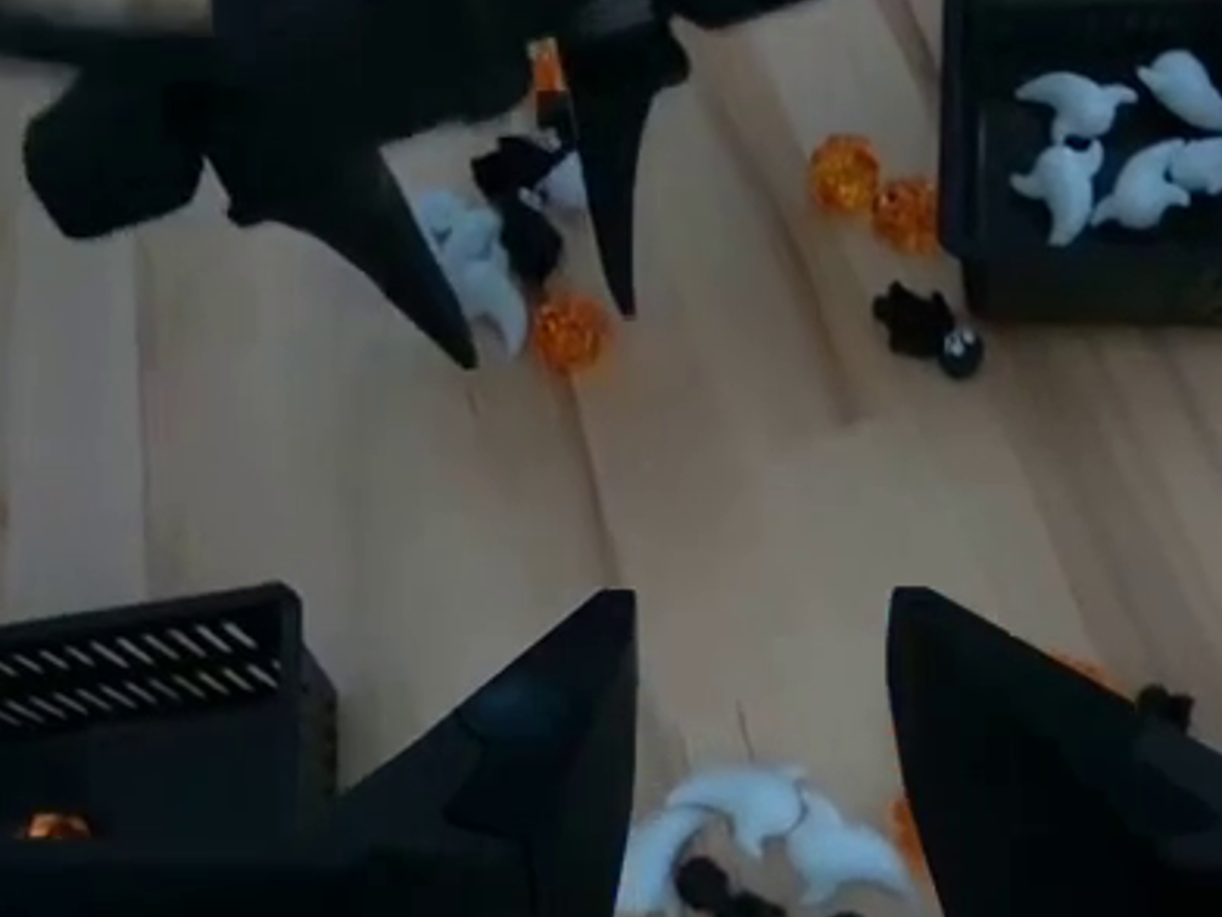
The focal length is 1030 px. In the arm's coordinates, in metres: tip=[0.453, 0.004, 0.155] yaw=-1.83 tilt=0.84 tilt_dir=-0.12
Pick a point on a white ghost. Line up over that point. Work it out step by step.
White ghost: pixel (1058, 182)
Going straight down, the gripper lands at: (806, 812)
Offset right in the image ≈ 0.085 m
Offset up in the image ≈ 0.176 m
Image right, in the arm's axes = (cos(yaw), sin(yaw)) = (cos(-1.83), sin(-1.83)) = (-0.256, -0.967)
Image up, in the arm's axes = (-sin(yaw), cos(yaw)) = (0.967, -0.256)
Move = offset right * image right + offset up * image up = 0.085 * (-0.256, -0.967) + 0.176 * (0.967, -0.256) = (0.148, -0.127) m
Goal = tip + move = (0.453, 0.004) + (0.148, -0.127) = (0.601, -0.123) m
Length of the move = sqrt(0.148^2 + (-0.127)^2) = 0.195 m
Lined up already (within 0.02 m)? 0.195 >= 0.02, so no
